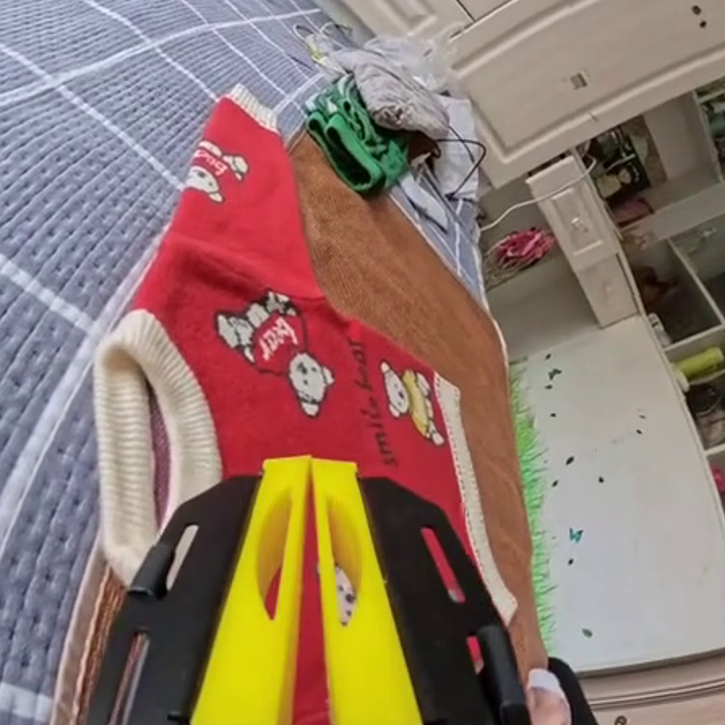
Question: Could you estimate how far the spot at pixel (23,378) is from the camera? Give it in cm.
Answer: roughly 31.4 centimetres

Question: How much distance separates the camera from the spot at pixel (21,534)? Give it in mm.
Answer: roughly 254 millimetres

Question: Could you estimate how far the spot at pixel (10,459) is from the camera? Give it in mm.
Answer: roughly 275 millimetres

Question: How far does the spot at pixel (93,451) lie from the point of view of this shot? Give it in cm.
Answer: roughly 33.8 centimetres

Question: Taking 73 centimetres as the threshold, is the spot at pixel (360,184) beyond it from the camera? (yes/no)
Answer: yes

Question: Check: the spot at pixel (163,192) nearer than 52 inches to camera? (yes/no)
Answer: yes

